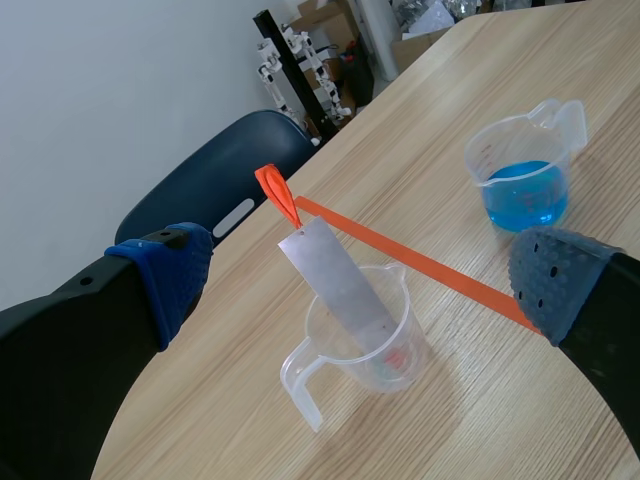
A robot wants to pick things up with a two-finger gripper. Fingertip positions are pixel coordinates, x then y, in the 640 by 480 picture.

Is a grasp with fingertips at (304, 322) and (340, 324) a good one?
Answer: Yes

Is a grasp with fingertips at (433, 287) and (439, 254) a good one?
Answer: No

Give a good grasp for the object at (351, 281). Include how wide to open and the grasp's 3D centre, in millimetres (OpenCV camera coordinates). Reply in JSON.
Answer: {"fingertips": [[275, 216], [295, 180]], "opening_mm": 42, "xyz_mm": [-31, -41, 325]}

